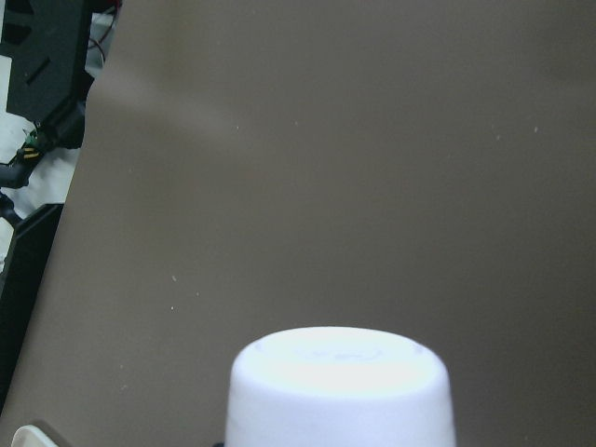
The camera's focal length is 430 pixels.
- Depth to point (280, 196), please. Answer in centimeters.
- Roughly 45.6cm.
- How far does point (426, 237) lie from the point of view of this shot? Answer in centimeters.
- Roughly 39.9cm.
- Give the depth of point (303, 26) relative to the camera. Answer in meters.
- Roughly 0.434m.
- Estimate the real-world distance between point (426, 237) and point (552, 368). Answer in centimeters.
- Roughly 15.0cm.
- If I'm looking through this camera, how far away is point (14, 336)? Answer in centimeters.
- Roughly 62.2cm.
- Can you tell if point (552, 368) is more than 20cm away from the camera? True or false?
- True.
